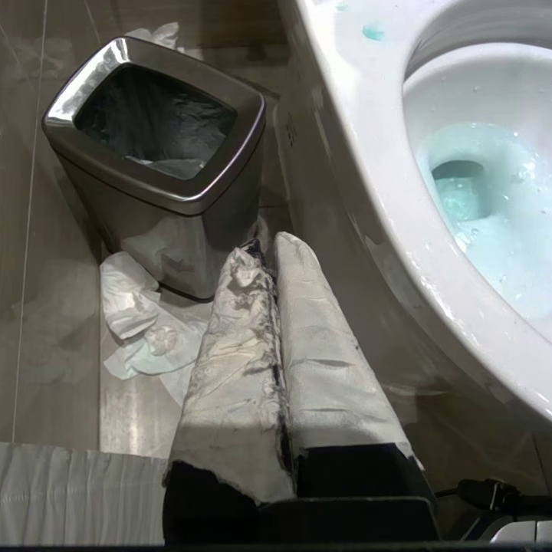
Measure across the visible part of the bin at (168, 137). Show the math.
Real size ≈ 27.9 cm
Edge pixels: (105, 242), (211, 67)
Size in the image = √((211 − 105)² + (242 − 67)²) = 205 px
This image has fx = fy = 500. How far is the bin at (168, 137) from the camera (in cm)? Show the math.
Depth = focal length × real size / size in the image = 500 × 27.9 / 205 = 68.0 cm
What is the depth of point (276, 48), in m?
1.02
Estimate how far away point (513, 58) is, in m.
0.51
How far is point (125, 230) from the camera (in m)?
0.65
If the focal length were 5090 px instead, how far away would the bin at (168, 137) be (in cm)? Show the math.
Depth = focal length × real size / size in the image = 5090 × 27.9 / 205 = 692.7 cm
